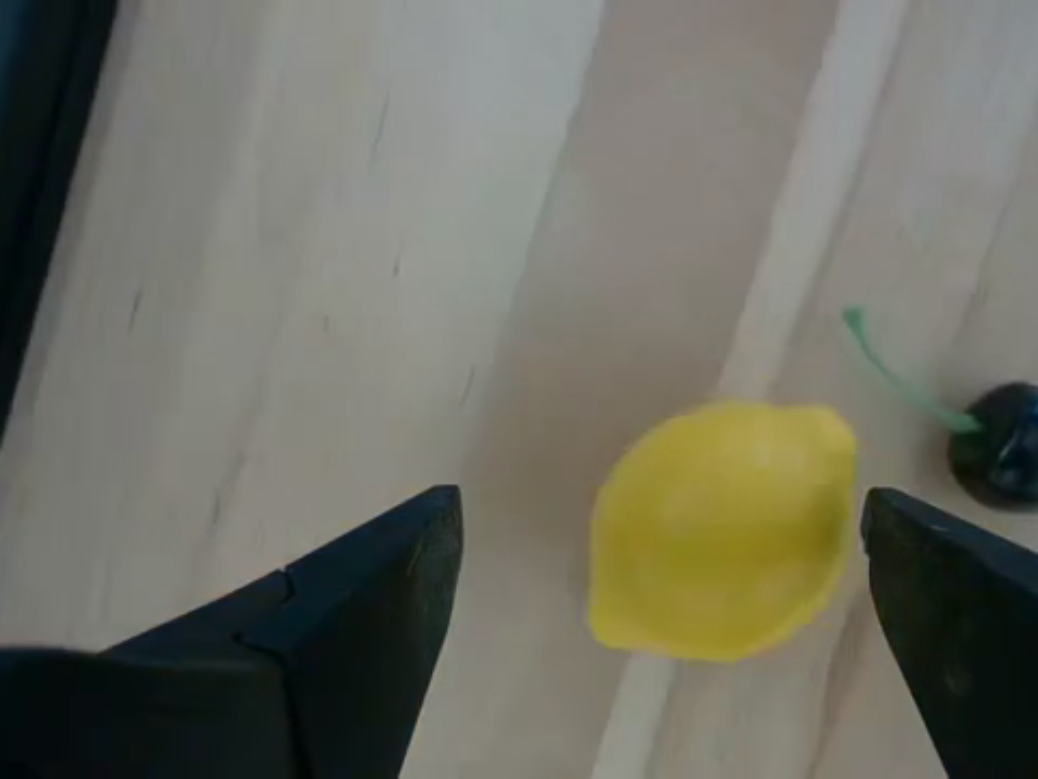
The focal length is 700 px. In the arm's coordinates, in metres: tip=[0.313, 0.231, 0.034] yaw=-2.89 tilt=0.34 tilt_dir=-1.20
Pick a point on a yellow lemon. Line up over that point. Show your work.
Yellow lemon: pixel (723, 531)
Going straight down, the gripper lands at: (664, 508)
Error right in the picture ≈ 0.009 m
Error up in the picture ≈ -0.003 m
Picture right, in the arm's axes = (cos(yaw), sin(yaw)) = (cos(-2.89), sin(-2.89)) = (-0.969, -0.249)
Picture up, in the arm's axes = (-sin(yaw), cos(yaw)) = (0.249, -0.969)
Move = error right · picture right + error up · picture up = 0.009 · (-0.969, -0.249) + (-0.003) · (0.249, -0.969) = (-0.009, 0.001) m
Goal = tip + move = (0.313, 0.231) + (-0.009, 0.001) = (0.304, 0.232) m
Length of the move = √((-0.009)² + 0.001²) = 0.009 m
Lined up to begin with (within 0.02 m)? 0.009 < 0.02, so yes
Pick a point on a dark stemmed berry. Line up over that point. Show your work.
Dark stemmed berry: pixel (1023, 440)
Going straight down, the gripper lands at: (664, 508)
Error right in the picture ≈ 0.072 m
Error up in the picture ≈ 0.010 m
Picture right, in the arm's axes = (cos(yaw), sin(yaw)) = (cos(-2.89), sin(-2.89)) = (-0.969, -0.249)
Picture up, in the arm's axes = (-sin(yaw), cos(yaw)) = (0.249, -0.969)
Move = error right · picture right + error up · picture up = 0.072 · (-0.969, -0.249) + 0.010 · (0.249, -0.969) = (-0.067, -0.028) m
Goal = tip + move = (0.313, 0.231) + (-0.067, -0.028) = (0.246, 0.203) m
Length of the move = √((-0.067)² + (-0.028)²) = 0.073 m
Lined up to begin with (within 0.02 m)? 0.073 ≥ 0.02, so no
